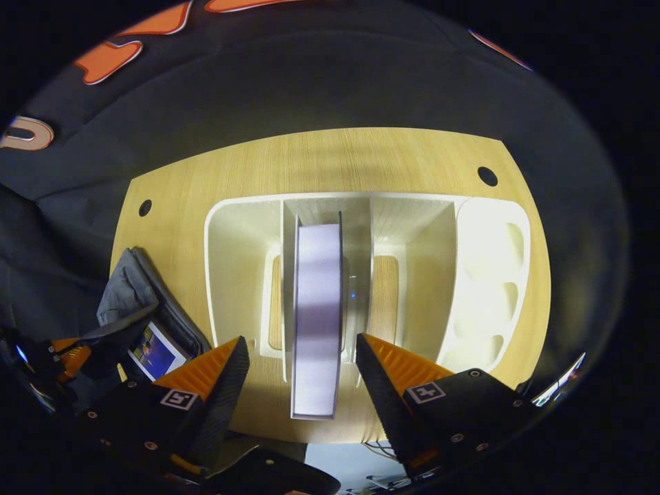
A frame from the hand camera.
does the surface at <241, 372> sit closer to the lens than the surface at <415, 275> does
A) Yes
B) No
Answer:
A
Which is at less depth: the surface at <374, 181> or the surface at <425, 227>?
A) the surface at <425, 227>
B) the surface at <374, 181>
Answer:
A
Guess how far the surface at <164, 131> is from the lens.
A) 42.8 centimetres
B) 30.5 centimetres
C) 60.0 centimetres
Answer:
B
Estimate the distance from the camera to the surface at <299, 192>.
A) 18.7 centimetres
B) 39.6 centimetres
Answer:
B
Give me the range from the camera to the surface at <425, 191>.
A) 37.1 centimetres
B) 16.7 centimetres
C) 24.9 centimetres
Answer:
A
What is the distance between the surface at <164, 131> and the surface at <425, 191>, measured point to point?
A) 34.8 centimetres
B) 22.4 centimetres
C) 54.2 centimetres
D) 14.4 centimetres
Answer:
C
